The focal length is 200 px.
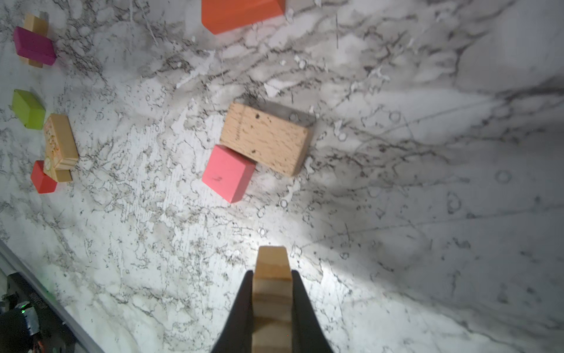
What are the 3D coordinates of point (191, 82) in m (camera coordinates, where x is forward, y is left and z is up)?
(0.169, 0.071, 0.069)

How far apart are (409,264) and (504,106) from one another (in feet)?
0.28

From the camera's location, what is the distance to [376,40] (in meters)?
0.11

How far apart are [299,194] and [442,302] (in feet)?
0.30

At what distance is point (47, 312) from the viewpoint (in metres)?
0.28

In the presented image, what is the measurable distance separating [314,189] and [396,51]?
8.6 centimetres

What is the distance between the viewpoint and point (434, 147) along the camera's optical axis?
103 mm

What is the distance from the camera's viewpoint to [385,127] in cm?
11.1

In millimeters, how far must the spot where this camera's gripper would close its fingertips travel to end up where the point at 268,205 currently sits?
55

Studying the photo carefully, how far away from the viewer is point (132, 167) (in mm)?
203

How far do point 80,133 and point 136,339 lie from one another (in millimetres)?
232

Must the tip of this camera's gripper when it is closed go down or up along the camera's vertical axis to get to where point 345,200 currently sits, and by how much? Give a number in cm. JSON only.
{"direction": "up", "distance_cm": 3.3}

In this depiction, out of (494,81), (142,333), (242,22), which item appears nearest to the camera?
(494,81)

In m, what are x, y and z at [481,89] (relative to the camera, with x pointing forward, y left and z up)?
(0.095, -0.100, 0.036)

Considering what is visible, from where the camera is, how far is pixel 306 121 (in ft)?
0.42

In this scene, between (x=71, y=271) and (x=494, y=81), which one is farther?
(x=71, y=271)

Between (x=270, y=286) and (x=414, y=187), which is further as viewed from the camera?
(x=414, y=187)

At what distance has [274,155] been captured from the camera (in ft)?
0.40

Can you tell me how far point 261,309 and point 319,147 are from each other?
89mm

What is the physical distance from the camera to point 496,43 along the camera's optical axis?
92 mm

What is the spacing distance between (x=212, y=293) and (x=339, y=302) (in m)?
0.10

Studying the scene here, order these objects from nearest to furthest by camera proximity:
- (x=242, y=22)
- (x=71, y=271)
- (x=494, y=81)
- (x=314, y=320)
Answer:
(x=314, y=320), (x=494, y=81), (x=242, y=22), (x=71, y=271)

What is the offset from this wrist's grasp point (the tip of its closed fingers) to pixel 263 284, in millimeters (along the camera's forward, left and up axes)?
(-23, 3, 12)

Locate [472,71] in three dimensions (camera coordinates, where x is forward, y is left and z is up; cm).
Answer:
(9.6, -9.7, 4.5)

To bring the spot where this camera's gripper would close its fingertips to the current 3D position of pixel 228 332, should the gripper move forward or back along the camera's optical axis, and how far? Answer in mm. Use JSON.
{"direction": "back", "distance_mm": 37}

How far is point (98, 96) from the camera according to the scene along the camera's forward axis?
22.6 cm
